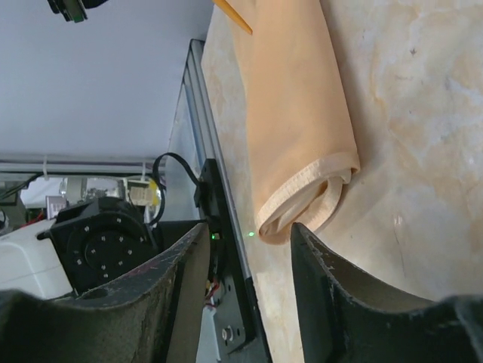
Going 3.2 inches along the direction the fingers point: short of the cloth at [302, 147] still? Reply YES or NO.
NO
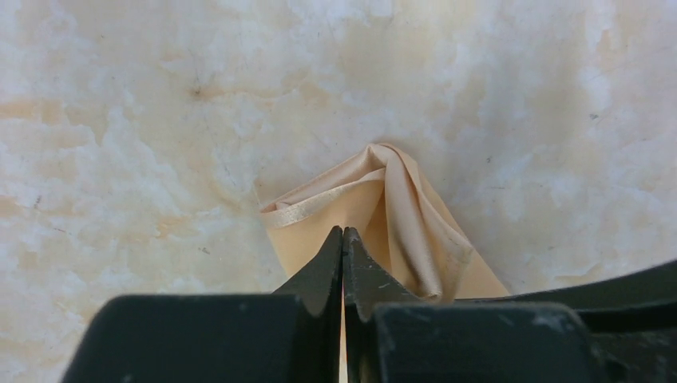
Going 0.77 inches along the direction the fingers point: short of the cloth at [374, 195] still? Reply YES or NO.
YES
